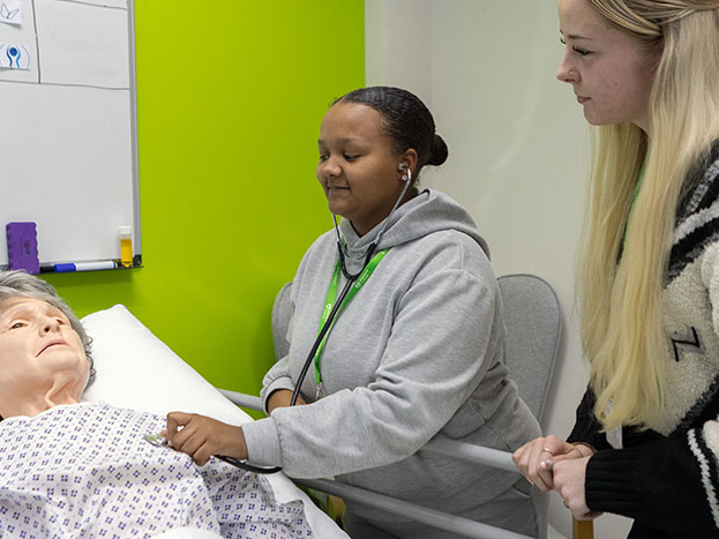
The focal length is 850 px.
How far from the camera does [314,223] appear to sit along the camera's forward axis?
2.76 metres

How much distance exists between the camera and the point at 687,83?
3.39 feet

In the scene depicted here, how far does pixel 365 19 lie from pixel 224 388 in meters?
1.32

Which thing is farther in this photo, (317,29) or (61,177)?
(317,29)

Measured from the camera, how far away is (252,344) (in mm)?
2591

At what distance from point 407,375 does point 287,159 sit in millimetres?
1387

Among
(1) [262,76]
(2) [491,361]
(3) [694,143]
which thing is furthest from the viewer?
(1) [262,76]

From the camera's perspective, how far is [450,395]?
1.43m

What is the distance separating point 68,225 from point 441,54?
4.85 feet

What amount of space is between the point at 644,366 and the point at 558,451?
9.6 inches

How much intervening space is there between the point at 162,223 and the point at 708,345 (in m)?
1.65

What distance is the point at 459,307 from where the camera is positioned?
56.7 inches

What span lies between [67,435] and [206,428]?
0.68ft

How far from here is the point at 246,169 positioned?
8.33 feet

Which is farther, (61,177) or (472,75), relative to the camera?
(472,75)

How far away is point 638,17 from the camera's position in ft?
3.44

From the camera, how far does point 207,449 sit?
132 cm

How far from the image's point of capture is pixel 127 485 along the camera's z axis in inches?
49.8

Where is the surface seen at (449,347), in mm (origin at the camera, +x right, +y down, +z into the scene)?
(150, 130, 1419)

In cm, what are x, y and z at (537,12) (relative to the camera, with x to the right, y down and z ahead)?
(56, -81, 267)

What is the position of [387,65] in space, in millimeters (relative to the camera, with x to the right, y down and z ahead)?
(93, -691, 2853)

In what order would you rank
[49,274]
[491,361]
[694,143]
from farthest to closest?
1. [49,274]
2. [491,361]
3. [694,143]

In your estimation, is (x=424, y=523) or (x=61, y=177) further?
(x=61, y=177)
